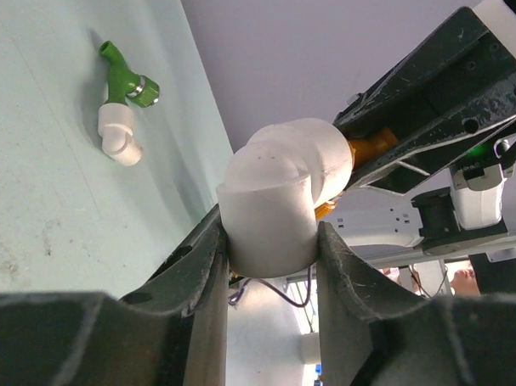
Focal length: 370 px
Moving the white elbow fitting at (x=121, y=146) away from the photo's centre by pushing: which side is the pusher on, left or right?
right

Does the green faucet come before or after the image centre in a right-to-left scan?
after

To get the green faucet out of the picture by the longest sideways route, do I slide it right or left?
right

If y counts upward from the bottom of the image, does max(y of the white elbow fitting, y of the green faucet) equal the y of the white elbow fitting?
no

